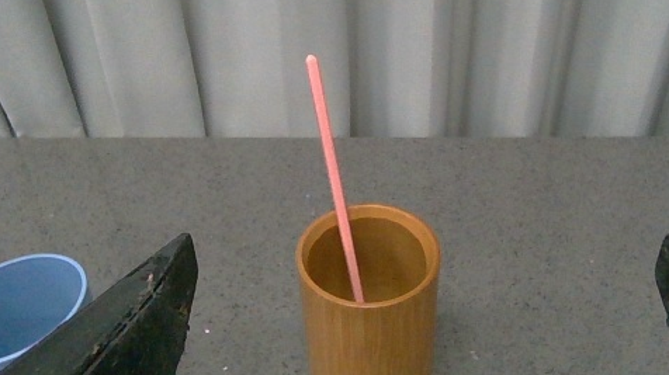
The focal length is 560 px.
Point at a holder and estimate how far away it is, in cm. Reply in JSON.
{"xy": [370, 330], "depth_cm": 28.7}
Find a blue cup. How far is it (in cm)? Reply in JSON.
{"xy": [0, 316], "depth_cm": 34.4}
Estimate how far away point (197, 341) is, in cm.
41.3
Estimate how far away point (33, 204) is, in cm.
55.2
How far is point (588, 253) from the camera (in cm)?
48.8
